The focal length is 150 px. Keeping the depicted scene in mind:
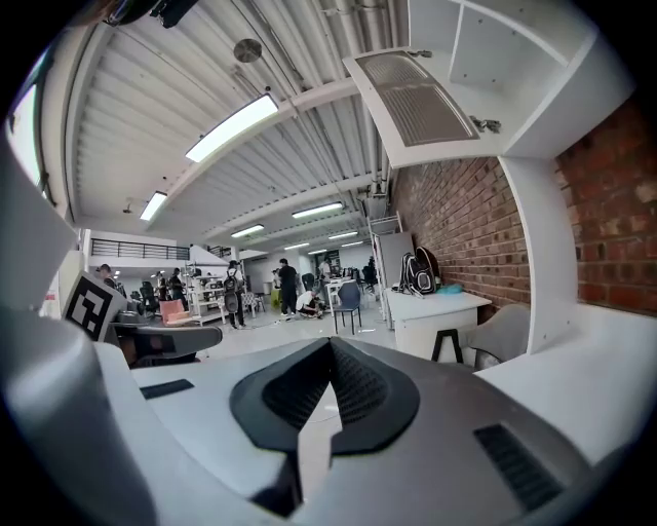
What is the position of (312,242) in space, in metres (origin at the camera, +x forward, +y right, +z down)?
(4.491, -0.532, -0.539)

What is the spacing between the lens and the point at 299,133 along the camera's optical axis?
169.7 cm

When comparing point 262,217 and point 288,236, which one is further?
point 288,236

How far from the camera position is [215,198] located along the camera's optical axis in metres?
2.648

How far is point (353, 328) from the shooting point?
241.0 centimetres

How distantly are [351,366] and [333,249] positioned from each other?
4.544m

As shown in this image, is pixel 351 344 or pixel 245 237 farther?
pixel 245 237

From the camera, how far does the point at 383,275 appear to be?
2.263m

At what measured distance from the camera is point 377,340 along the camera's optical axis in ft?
6.540

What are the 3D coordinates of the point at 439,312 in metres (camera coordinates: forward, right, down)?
(0.747, 0.617, 0.291)

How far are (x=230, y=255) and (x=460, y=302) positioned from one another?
213.80 inches

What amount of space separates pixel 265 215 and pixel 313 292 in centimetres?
227.5

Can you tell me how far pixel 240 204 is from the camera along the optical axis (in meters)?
3.180

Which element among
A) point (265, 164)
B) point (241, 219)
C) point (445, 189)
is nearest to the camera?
point (445, 189)

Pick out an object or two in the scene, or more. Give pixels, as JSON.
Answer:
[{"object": "door", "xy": [417, 97]}]

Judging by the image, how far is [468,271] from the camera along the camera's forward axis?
919 millimetres

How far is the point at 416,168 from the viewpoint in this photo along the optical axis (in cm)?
150.3

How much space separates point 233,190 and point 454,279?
3.685 meters
